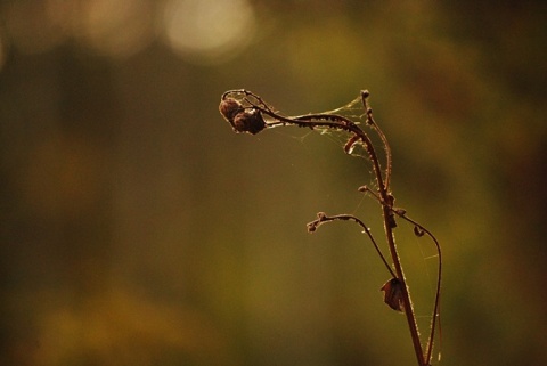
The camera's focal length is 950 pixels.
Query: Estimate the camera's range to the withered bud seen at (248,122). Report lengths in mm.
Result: about 293 millimetres
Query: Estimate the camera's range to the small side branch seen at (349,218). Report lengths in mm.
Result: about 305 millimetres
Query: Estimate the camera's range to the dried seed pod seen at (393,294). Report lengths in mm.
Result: about 297 millimetres
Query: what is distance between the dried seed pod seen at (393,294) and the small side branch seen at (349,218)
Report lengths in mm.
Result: about 28 millimetres
